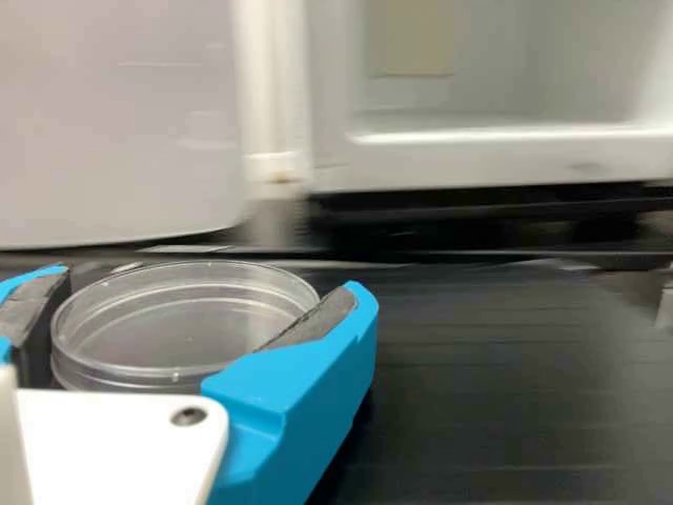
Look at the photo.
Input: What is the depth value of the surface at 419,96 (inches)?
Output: 21.7 in
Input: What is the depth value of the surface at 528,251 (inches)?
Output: 11.7 in
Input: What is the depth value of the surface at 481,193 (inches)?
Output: 12.7 in
